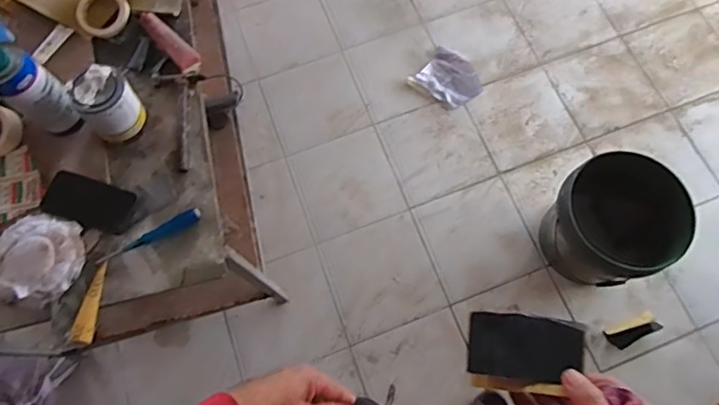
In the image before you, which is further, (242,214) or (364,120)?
(364,120)

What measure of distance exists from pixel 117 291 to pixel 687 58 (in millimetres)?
1791

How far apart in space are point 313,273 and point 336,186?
27.3cm

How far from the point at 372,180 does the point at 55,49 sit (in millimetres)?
906

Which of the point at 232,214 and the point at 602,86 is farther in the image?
the point at 602,86

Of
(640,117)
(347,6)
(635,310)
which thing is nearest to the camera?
(635,310)

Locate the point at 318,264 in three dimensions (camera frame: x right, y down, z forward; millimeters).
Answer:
(-119, 176, 1558)

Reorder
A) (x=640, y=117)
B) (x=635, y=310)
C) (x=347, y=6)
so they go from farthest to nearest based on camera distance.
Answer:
(x=347, y=6) > (x=640, y=117) > (x=635, y=310)

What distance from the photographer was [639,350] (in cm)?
144.5

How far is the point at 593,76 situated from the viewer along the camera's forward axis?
168.4 cm

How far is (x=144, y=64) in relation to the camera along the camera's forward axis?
107.9 cm

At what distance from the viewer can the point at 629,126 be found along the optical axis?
63.75 inches

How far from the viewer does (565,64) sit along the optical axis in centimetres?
170.4

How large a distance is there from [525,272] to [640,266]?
32.1 cm

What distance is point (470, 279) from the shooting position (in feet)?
4.98

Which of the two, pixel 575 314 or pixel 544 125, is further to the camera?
pixel 544 125

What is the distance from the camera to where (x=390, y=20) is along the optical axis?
5.852 ft

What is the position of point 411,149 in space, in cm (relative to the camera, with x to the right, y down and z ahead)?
(16.4, -17.1, 165.0)

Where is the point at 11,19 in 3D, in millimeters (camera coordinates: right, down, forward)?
(-777, -411, 1157)

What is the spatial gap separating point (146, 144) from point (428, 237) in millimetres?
834

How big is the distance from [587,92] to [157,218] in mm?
1361

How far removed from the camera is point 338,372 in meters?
1.48

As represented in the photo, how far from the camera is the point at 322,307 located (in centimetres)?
152.7
